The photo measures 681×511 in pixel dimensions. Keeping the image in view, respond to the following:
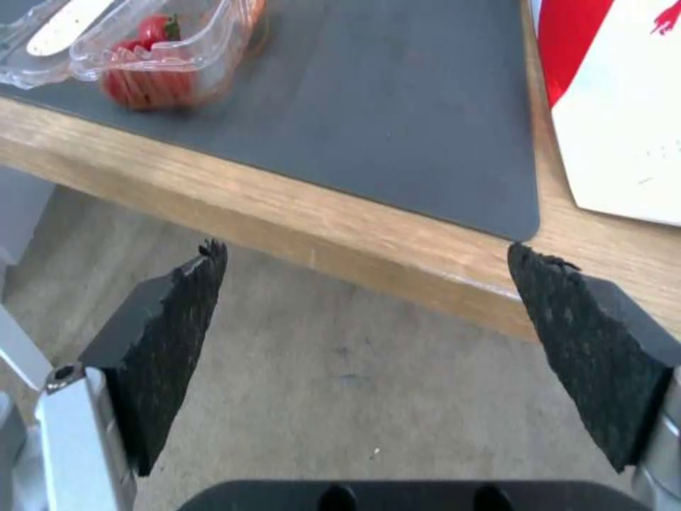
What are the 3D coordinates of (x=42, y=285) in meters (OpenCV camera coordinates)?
(-0.882, 0.066, 1.005)

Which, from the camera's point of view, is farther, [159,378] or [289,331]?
[289,331]

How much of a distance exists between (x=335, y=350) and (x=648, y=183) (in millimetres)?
856

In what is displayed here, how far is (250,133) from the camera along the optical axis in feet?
0.677

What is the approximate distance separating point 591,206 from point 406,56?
0.147 metres

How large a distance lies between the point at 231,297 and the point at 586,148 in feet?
3.200

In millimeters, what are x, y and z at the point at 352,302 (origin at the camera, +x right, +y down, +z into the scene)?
(30, 108, 1056)

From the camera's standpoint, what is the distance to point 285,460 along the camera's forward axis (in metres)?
0.828

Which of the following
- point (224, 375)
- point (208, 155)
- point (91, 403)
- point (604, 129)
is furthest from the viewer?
point (224, 375)

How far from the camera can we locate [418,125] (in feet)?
0.707

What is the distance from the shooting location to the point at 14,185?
3.375ft

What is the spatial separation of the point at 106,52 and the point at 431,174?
18.2 centimetres

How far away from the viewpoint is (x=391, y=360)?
97.6 centimetres

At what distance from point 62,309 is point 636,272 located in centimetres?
123.9

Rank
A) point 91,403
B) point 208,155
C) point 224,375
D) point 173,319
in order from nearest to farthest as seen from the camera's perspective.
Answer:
1. point 91,403
2. point 173,319
3. point 208,155
4. point 224,375

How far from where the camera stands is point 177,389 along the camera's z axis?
0.087m

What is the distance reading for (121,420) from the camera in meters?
0.069

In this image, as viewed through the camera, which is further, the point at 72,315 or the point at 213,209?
the point at 72,315

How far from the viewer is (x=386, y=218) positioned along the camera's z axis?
177 mm

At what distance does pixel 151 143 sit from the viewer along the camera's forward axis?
0.657 feet

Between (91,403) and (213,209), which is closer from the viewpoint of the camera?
(91,403)

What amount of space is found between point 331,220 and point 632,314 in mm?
122

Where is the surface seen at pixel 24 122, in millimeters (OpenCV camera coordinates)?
(-191, -60, 205)
